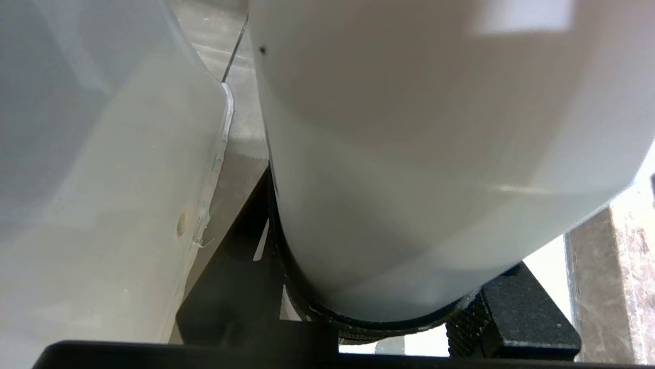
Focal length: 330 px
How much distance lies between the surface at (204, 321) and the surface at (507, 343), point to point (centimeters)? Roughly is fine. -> 6
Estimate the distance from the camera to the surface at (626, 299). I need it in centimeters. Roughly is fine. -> 22
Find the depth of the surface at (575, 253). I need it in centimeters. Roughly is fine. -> 26
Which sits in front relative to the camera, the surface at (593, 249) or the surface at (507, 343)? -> surface at (507, 343)
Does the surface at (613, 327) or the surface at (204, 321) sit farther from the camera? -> surface at (613, 327)
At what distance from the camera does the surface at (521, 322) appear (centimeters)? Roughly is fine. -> 7
